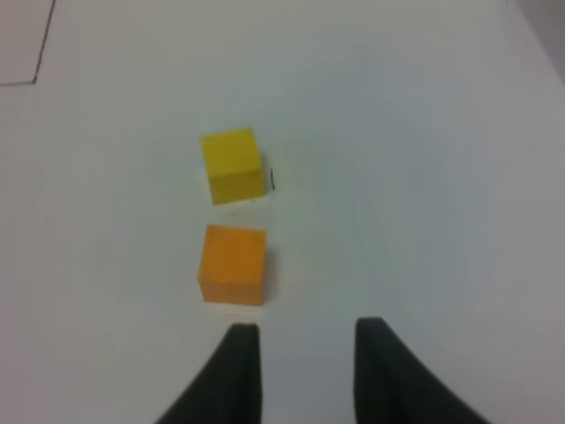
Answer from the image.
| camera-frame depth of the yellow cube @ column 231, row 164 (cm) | 39 |
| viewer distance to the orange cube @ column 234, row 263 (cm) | 35 |
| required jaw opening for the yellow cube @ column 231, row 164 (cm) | 4 |
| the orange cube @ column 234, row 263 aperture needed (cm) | 4 |
